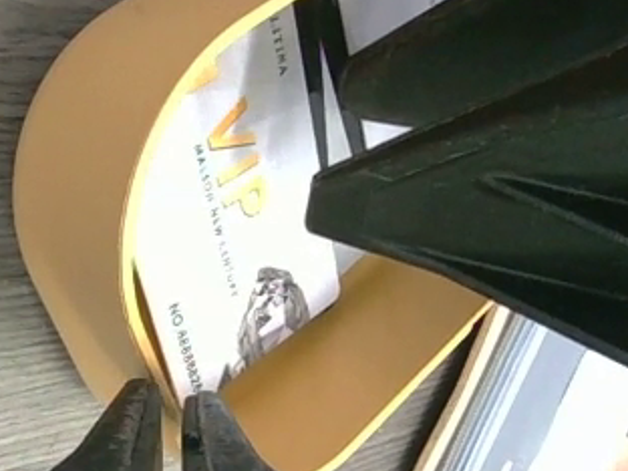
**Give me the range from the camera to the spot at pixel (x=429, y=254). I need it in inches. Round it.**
7 inches

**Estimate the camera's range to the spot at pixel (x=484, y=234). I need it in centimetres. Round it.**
17 centimetres

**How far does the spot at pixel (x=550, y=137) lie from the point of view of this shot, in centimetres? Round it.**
16 centimetres

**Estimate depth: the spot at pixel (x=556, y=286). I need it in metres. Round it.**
0.18 metres

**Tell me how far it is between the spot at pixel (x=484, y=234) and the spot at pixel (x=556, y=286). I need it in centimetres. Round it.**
2 centimetres

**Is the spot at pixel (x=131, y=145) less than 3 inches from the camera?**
no

